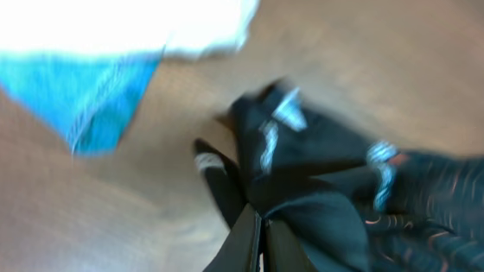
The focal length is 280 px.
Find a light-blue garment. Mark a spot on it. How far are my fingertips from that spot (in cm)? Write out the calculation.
Where the fingertips would meet: pixel (260, 216), depth: about 9.5 cm
Light-blue garment: pixel (81, 91), depth: about 32.6 cm
Forward = object depth - fingertip depth = 32.6 - 9.5 = 23.1 cm
Right of the fingertips: about -21.2 cm
Down from the fingertips: about -6.4 cm
Distance = sqrt(forward^2 + right^2 + down^2) = sqrt(23.1^2 + (-21.2)^2 + (-6.4)^2) = 32.0 cm
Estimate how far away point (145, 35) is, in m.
0.308
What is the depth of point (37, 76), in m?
0.319
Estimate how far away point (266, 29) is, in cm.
41.6
